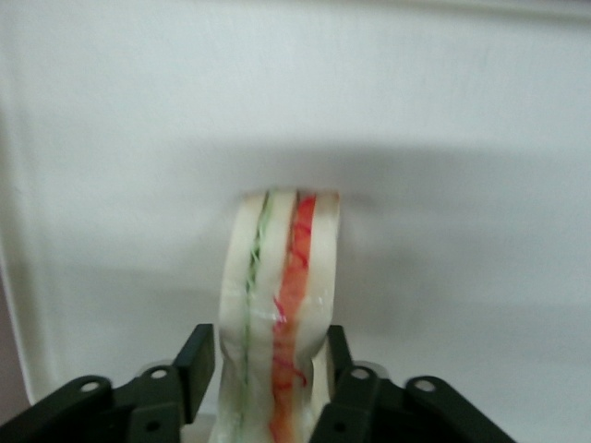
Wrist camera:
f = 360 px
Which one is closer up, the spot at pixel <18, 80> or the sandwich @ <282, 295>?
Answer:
sandwich @ <282, 295>
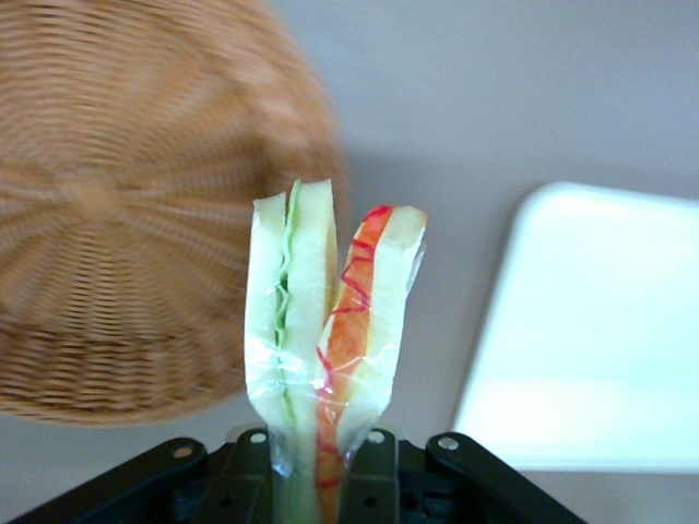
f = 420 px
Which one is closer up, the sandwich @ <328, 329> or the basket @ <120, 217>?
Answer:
sandwich
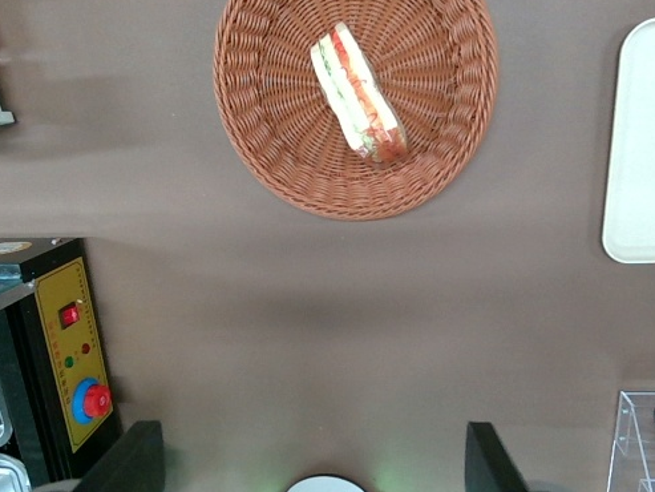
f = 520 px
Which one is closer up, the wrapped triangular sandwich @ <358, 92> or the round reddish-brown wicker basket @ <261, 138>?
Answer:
wrapped triangular sandwich
